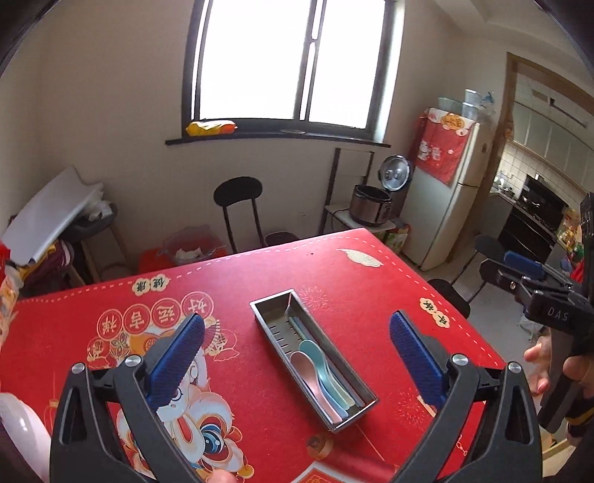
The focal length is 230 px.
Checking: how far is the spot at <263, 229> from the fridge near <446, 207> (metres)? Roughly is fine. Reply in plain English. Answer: 1.4 m or so.
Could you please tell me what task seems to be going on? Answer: Handling or sorting spoons in a tray
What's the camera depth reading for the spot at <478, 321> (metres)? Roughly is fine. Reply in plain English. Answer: The depth is 1.4 m.
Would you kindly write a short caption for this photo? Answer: A gripper reaches over a table towards a grey tray of pastel spoons.
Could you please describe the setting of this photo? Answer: It is a home dining area with a window, next to a kitchen seen through a doorway.
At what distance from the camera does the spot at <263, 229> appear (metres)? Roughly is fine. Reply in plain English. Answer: The depth is 1.5 m.
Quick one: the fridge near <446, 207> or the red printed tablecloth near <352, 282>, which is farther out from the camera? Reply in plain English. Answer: The fridge is the farther one.
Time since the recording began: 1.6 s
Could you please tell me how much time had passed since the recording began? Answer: 1.6 seconds had passed since the recording began.
